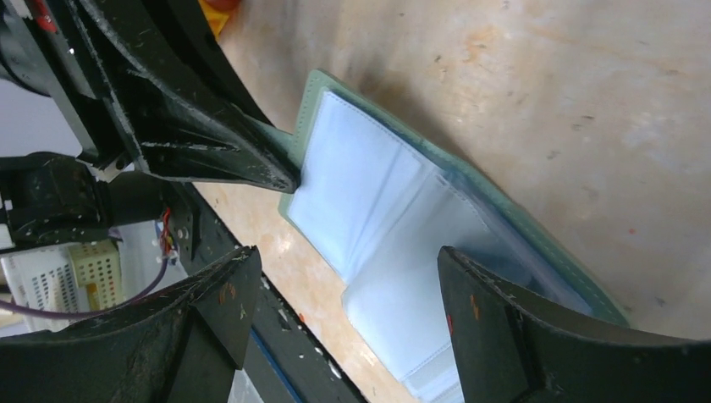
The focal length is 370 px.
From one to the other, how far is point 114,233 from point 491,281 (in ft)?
2.665

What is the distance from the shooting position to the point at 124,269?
75.6cm

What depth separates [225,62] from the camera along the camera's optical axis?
18.3cm

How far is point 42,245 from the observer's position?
1.176ft

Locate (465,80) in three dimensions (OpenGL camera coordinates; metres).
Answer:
(0.043, 0.048, -0.145)

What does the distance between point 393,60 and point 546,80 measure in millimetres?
70

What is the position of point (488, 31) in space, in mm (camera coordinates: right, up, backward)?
(49, 63, -134)

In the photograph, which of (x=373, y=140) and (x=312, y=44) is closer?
(x=373, y=140)

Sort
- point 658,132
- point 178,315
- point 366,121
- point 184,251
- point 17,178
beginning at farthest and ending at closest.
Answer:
point 184,251
point 17,178
point 366,121
point 658,132
point 178,315

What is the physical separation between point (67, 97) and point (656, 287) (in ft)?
0.764

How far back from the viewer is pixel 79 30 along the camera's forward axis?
14.0cm

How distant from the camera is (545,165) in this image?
128 mm

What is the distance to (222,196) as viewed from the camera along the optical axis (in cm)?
34.0

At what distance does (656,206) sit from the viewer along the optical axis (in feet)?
0.350

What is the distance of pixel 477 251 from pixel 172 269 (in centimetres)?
45.4

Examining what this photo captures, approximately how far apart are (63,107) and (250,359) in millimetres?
258

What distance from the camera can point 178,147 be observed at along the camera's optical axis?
18.7 cm

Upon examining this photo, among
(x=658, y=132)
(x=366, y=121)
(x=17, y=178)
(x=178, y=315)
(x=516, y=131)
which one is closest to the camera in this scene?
(x=178, y=315)

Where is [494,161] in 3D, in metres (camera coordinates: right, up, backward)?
(0.054, 0.016, -0.141)

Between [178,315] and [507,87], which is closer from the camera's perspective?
[178,315]

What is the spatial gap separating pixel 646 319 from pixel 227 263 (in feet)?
0.439

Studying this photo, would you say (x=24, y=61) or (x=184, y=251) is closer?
(x=24, y=61)

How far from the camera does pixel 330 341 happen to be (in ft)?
0.814
